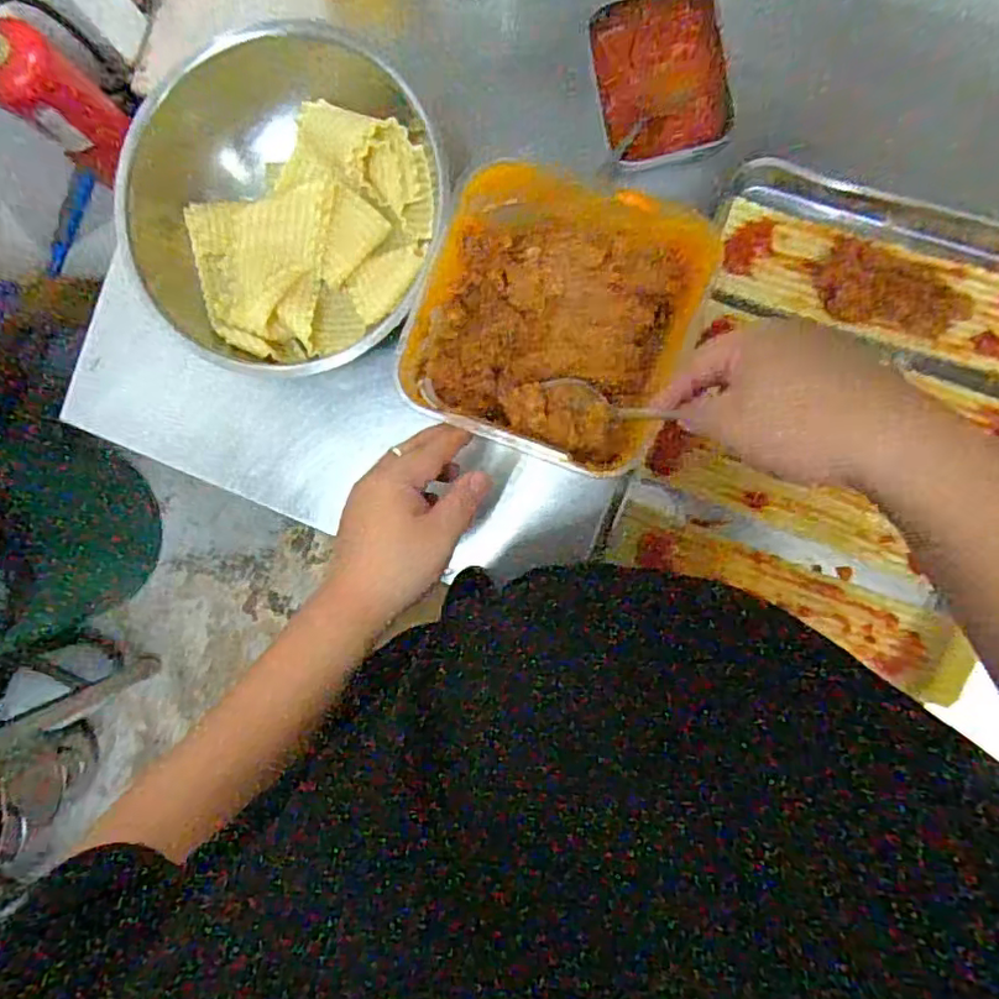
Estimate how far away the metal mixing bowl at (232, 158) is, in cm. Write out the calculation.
Endpoints: (282, 21), (282, 373)
True size ~ 31.4 cm
Size in pixels = 373 - 21 = 352 px
Focal length ~ 690 px
Distance from the camera = focal length * true size / size in pixels = 690 * 31.4 / 352 = 61.6 cm
